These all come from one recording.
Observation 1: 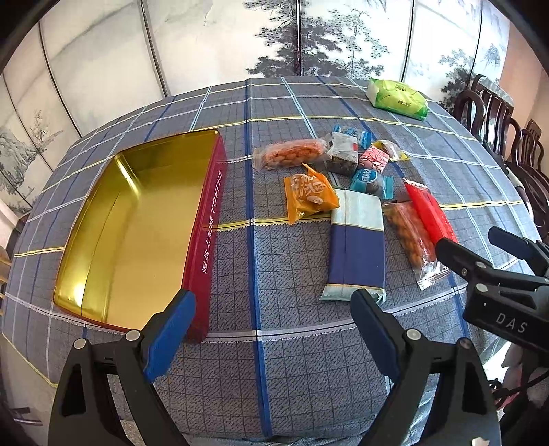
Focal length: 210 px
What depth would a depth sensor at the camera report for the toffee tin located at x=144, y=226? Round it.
Its depth is about 0.22m.
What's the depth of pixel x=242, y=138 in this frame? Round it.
Roughly 0.30m from the viewpoint.
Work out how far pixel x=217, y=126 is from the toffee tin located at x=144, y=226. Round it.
Roughly 0.22m.
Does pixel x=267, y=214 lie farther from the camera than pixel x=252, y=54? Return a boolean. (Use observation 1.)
false
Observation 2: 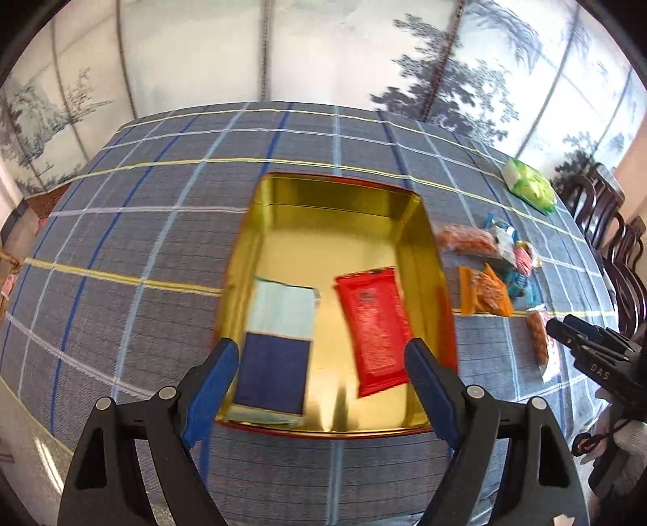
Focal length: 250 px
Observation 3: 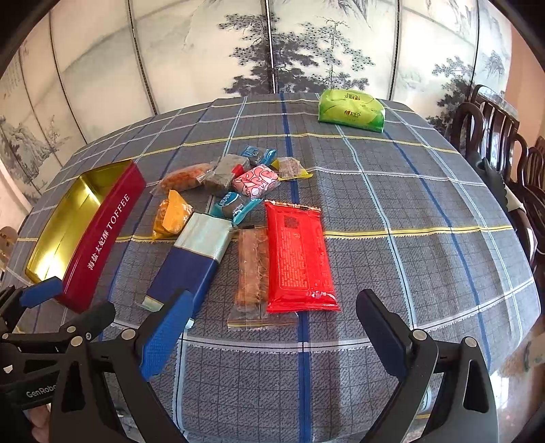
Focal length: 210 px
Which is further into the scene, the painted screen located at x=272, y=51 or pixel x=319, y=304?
I'd go with the painted screen located at x=272, y=51.
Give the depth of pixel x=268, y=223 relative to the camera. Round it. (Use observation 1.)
Maybe 0.21m.
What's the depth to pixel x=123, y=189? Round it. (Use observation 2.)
Around 0.29m.
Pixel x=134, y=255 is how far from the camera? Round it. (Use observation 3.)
Pixel x=134, y=255 sits about 0.21m away.
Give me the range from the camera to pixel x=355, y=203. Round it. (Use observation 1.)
Depth: 0.20m.
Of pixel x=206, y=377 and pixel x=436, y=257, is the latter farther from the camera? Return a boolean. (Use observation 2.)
true
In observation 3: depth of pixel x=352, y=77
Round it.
Looks like 0.59m.
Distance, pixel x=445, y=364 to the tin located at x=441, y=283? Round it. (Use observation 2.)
Best guess: 0.07m.
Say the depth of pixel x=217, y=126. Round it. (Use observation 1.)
0.33m from the camera.
